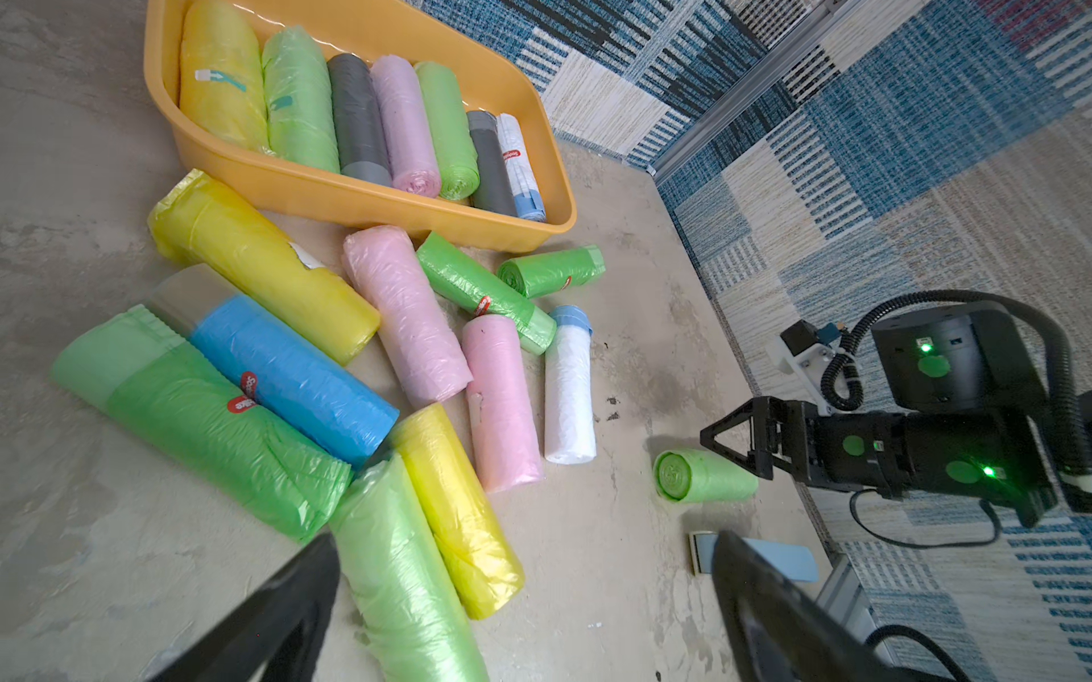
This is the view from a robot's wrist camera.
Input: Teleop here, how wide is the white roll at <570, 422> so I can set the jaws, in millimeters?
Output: 42
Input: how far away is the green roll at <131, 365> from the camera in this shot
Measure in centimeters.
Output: 19
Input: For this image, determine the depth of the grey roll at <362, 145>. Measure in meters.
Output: 0.31
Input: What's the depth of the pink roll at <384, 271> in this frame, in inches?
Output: 11
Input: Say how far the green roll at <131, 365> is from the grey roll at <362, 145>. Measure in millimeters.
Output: 210
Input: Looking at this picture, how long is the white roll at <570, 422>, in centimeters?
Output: 15
